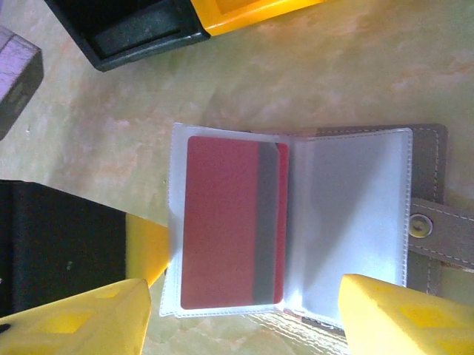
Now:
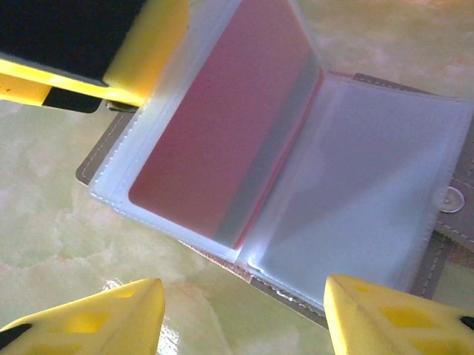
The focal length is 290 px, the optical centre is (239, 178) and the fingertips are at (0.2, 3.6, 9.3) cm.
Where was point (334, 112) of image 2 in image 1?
[311, 170]
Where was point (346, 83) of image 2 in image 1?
[312, 142]
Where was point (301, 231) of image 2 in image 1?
[320, 275]
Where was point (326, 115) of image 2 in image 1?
[307, 174]
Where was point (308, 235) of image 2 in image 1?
[326, 277]
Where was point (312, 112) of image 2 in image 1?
[295, 177]
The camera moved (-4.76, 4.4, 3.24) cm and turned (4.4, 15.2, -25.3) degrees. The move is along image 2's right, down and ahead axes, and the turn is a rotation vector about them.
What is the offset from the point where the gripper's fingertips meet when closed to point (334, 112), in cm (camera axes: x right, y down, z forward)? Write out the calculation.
Match in image 1: (311, 170)
Lens distortion: small
Without the rotation = (311, 170) rotated by (-4.4, -15.2, 25.3) degrees = (227, 206)
Parallax in x = 227 - 334 = -107 px
Pixels from centre = 227 - 239 = -12 px
Depth = (focal length * move right - pixels from centre * move ahead) / parallax = (290 * (-4.76) - (-12) * 3.24) / (-107) = (-1380.4 - (-38.88)) / (-107) = -1341.52 / (-107) = 12.5 cm
Right of the camera = (x - centre x) * depth / focal length = (334 - 239) * 12.5 / 290 = 4.1 cm
Down from the camera = (y - centre y) * depth / focal length = (112 - 178) * 12.5 / 290 = -2.8 cm
From the fingertips = (right, down, depth) - fingertips = (4.1, -2.8, 12.5) - (0.2, 3.6, 9.3) = (3.9, -6.4, 3.2) cm
Between the fingers? no
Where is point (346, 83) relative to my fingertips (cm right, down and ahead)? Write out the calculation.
Match in image 1: (312, 142)
Lens distortion: small
Without the rotation = (312, 142) rotated by (-4.4, -15.2, 25.3) degrees = (239, 182)
Parallax in x = 239 - 346 = -107 px
Pixels from centre = 239 - 239 = 0 px
Depth = (focal length * move right - pixels from centre * move ahead) / parallax = (290 * (-4.76) - 0 * 3.24) / (-107) = (-1380.4 - 0) / (-107) = -1380.4 / (-107) = 12.9 cm
Right of the camera = (x - centre x) * depth / focal length = (346 - 239) * 12.9 / 290 = 4.8 cm
Down from the camera = (y - centre y) * depth / focal length = (83 - 178) * 12.9 / 290 = -4.2 cm
From the fingertips = (right, down, depth) - fingertips = (4.8, -4.2, 12.9) - (0.2, 3.6, 9.3) = (4.6, -7.8, 3.6) cm
Between the fingers? no
